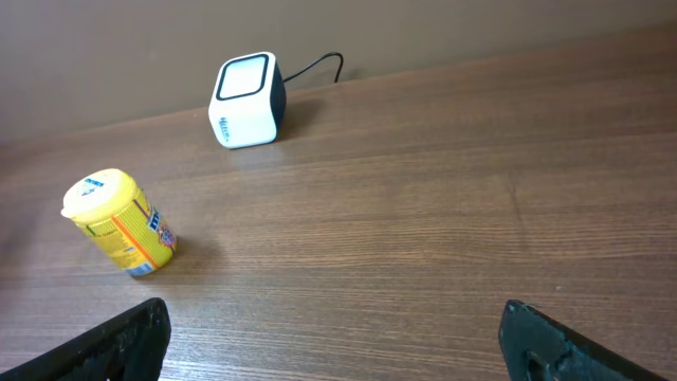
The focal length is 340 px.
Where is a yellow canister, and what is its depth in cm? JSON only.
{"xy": [109, 207], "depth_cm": 27.6}
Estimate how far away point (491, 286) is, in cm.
23.4
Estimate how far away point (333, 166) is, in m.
0.39
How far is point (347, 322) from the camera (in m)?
0.24
